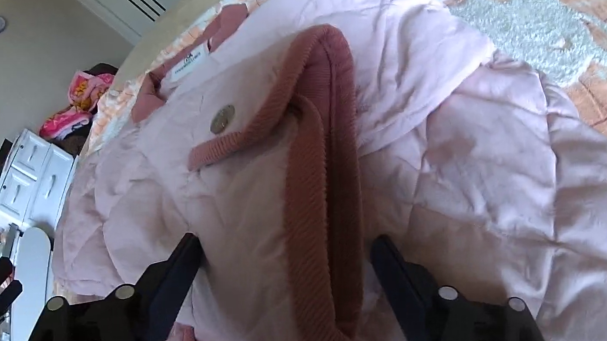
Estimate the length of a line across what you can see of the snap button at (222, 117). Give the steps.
Physical size ≈ 1.6 cm
Edge pixels: (212, 132), (232, 105)
Apparent size = √((232 − 212)² + (132 − 105)²) = 34 px
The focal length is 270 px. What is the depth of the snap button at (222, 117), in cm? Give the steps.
Distance = focal length × physical size ÷ apparent size = 270 × 1.6 ÷ 34 = 12.7 cm
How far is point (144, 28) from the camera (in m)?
2.57
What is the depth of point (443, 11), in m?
0.12
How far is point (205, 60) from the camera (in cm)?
23.8
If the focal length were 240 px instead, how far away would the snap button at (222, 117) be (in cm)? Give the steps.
Distance = focal length × physical size ÷ apparent size = 240 × 1.6 ÷ 34 = 11.3 cm
